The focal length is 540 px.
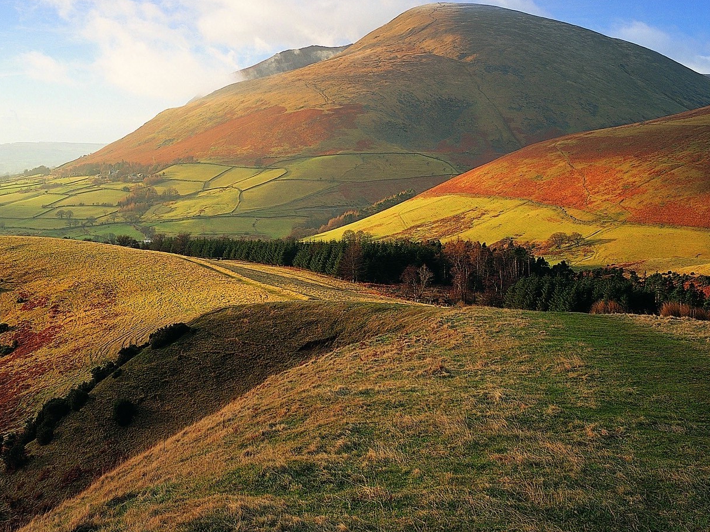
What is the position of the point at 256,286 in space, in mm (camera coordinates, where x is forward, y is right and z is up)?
(44866, -8222, -1729)

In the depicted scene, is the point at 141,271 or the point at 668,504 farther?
the point at 141,271

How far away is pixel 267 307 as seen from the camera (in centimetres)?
3406

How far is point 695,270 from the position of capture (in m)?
60.6

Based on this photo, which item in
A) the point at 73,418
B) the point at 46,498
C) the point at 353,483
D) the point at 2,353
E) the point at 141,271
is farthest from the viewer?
the point at 141,271

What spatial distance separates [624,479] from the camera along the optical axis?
12.0 metres

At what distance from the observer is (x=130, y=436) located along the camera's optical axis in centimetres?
2289

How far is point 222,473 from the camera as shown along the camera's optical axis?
14.6 meters

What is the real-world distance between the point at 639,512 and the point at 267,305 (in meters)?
26.3

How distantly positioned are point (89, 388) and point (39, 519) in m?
11.6

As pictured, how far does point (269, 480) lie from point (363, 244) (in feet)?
197

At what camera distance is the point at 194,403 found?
25.0 metres

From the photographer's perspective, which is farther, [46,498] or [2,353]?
[2,353]

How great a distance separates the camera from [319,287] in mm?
51261

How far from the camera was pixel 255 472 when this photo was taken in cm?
1410

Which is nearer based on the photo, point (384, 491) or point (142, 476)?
point (384, 491)

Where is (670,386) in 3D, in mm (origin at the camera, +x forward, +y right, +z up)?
(18107, 10301, -3941)

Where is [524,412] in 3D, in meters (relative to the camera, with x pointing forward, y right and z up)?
(16.54, 5.08, -4.41)

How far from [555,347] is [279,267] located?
2158 inches

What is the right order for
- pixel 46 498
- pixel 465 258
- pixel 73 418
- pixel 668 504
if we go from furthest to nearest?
pixel 465 258
pixel 73 418
pixel 46 498
pixel 668 504

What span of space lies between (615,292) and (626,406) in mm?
31849

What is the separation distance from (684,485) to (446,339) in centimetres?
1509

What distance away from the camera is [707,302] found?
3858cm
